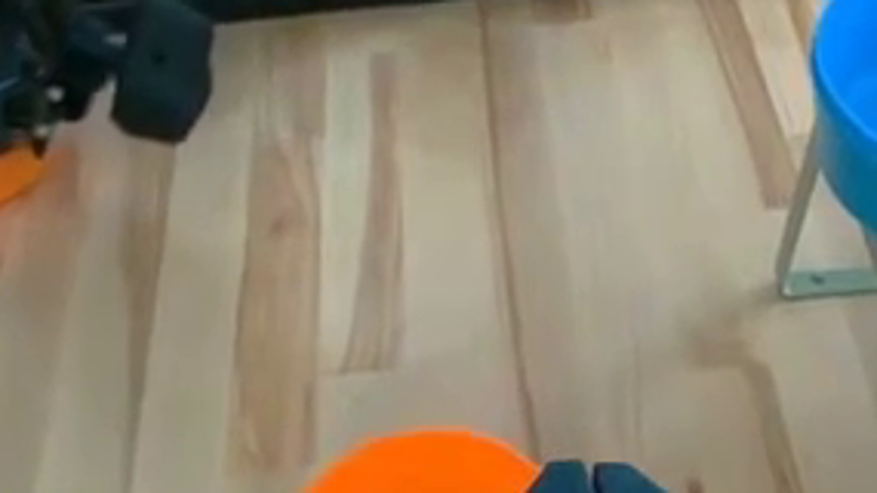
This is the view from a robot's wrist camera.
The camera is forty-two centimetres above the tabletop.
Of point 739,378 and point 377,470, point 739,378 is lower.
